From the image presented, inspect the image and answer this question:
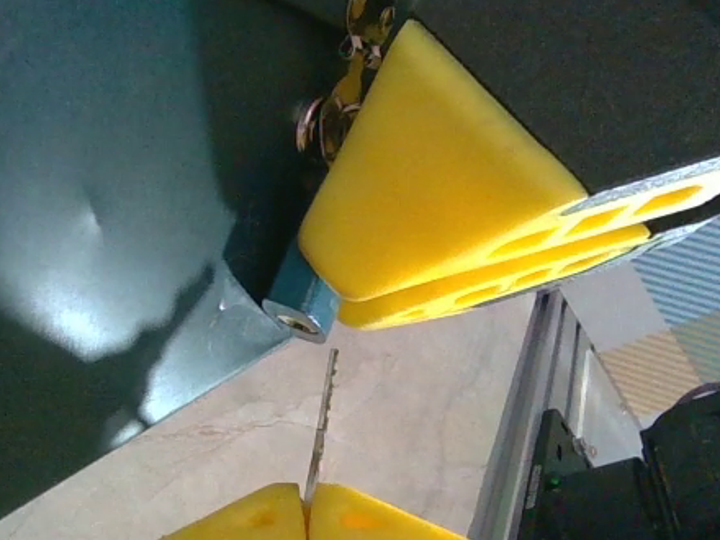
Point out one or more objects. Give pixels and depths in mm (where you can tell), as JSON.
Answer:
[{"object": "thin key", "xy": [321, 426]}, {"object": "padlock", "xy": [292, 298], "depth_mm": 107}]

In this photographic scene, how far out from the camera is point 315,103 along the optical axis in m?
0.111

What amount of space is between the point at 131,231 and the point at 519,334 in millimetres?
499

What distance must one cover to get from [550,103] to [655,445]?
0.361m

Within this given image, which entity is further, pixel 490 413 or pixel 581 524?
pixel 490 413

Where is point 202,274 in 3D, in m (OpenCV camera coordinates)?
(-0.024, 0.001, 0.095)

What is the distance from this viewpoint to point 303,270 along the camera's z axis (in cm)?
10.9

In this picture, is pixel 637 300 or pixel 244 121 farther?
pixel 637 300

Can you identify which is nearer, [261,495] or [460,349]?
[261,495]

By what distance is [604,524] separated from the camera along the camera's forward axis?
0.391 meters

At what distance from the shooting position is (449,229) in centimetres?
9.8

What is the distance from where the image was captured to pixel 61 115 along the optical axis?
2.67 inches

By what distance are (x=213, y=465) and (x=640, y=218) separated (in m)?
0.172

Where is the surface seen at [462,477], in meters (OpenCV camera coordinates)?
(0.058, 0.118, 0.369)

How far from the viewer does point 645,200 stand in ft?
0.338

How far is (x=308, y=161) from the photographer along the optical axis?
0.367ft

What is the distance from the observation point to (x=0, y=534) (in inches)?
6.27

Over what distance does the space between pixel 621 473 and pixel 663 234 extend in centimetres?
31.9
